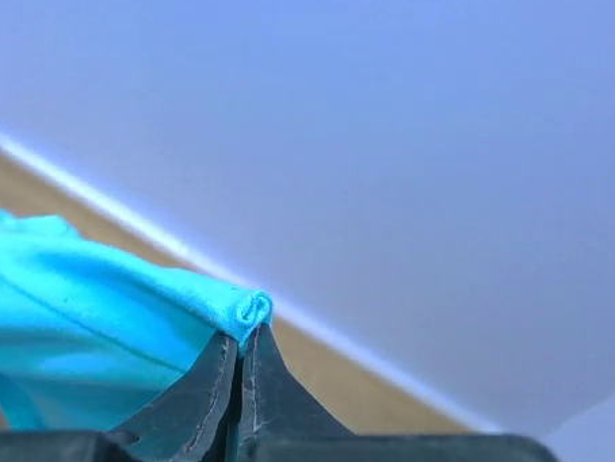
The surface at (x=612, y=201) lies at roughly 49.7 cm from the camera.
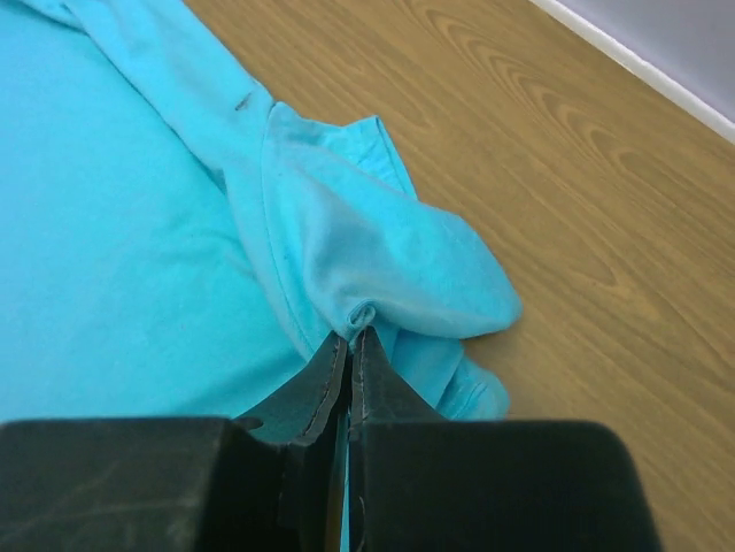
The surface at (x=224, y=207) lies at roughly 27.6 cm from the camera.
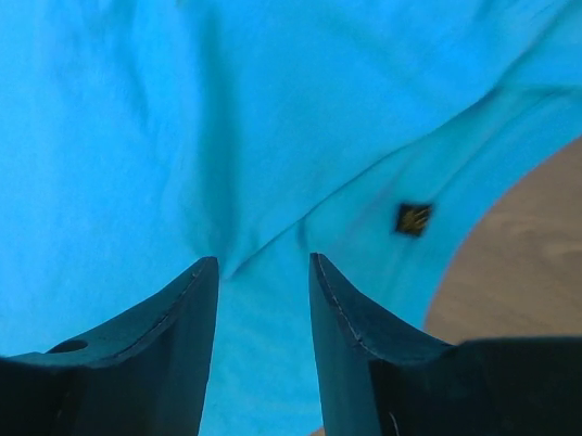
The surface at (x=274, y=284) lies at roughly 22.8 cm from the camera.
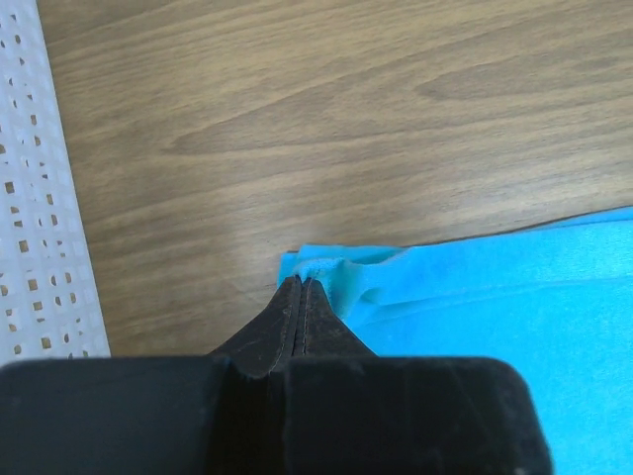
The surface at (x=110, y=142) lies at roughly 18.6 cm from the camera.
